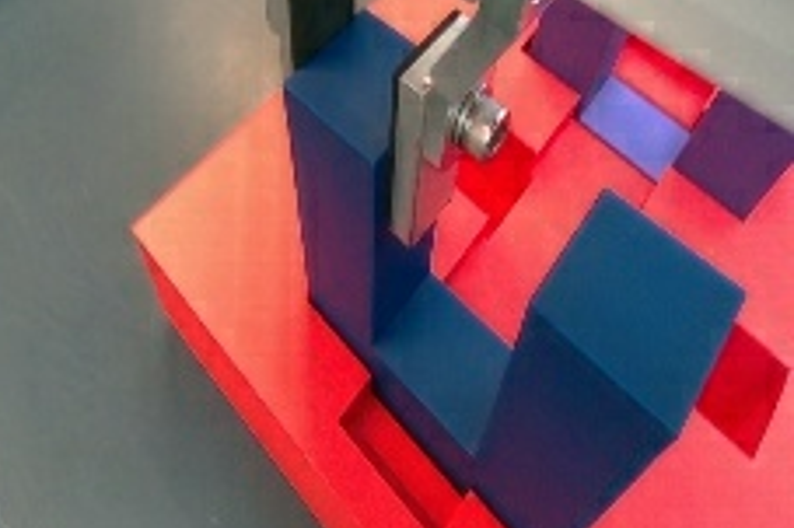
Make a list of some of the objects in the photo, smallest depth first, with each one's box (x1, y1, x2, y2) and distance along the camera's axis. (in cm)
1. purple block: [675, 94, 794, 220], 20.1 cm
2. purple block: [581, 77, 689, 182], 23.9 cm

